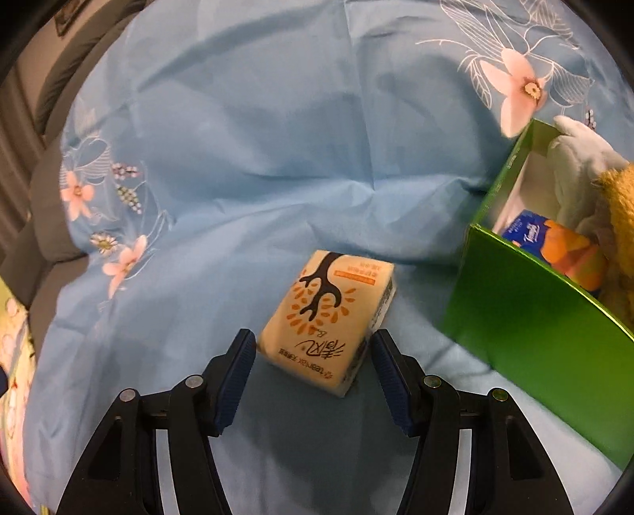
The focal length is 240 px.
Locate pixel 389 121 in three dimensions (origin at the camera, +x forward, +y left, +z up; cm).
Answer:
(16.0, -5.9, 11.7)

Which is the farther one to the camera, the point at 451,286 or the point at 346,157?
the point at 346,157

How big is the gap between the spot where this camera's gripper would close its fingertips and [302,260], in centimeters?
6.2

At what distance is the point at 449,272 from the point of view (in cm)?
13.4

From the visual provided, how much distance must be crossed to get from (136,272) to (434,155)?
31.6 cm

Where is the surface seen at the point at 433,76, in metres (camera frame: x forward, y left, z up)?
(0.122, -0.088, 0.144)

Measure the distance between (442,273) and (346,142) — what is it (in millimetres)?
129

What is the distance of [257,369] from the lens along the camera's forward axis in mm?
129

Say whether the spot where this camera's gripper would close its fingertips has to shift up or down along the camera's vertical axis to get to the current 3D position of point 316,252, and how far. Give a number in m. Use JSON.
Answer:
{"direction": "up", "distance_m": 0.047}

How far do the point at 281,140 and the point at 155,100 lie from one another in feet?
0.532

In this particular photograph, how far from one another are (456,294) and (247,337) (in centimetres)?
9.3

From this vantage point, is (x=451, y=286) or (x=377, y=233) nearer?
(x=451, y=286)

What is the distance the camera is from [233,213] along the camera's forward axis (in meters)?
0.249

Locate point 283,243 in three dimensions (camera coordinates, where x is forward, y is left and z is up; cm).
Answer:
(18.8, 2.4, 2.1)

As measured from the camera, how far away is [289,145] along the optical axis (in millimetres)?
194

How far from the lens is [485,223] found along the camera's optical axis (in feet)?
0.239

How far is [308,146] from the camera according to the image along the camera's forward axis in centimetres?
19.2

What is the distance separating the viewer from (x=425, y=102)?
14.0cm

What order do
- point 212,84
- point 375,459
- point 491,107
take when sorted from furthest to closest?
point 212,84, point 491,107, point 375,459

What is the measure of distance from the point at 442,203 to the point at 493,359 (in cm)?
12.5

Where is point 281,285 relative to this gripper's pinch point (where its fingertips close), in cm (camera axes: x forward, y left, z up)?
(3.6, 2.4, 2.7)

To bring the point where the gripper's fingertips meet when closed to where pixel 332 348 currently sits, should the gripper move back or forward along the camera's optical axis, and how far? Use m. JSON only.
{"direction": "back", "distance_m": 0.024}

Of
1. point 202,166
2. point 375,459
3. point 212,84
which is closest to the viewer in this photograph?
point 375,459

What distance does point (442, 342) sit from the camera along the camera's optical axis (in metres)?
0.110

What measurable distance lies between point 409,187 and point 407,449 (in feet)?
0.644

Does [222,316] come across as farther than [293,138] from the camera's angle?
No

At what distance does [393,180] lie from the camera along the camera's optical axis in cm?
20.2
